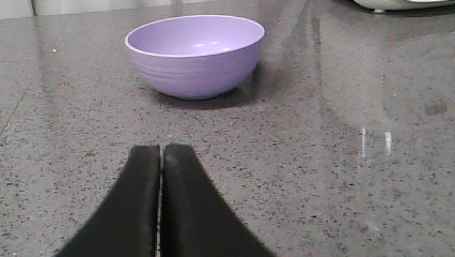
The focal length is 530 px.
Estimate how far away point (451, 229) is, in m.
0.310
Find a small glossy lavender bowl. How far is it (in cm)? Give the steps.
Location: (192, 57)
Opposite edges: (130, 57), (257, 57)
Size in the image = 257 - 130 = 127 px
True size ≈ 11.5 cm
Depth = focal length · true size / size in the image = 530 · 11.5 / 127 = 48.0 cm
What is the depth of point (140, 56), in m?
0.480
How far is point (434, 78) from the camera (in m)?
0.515
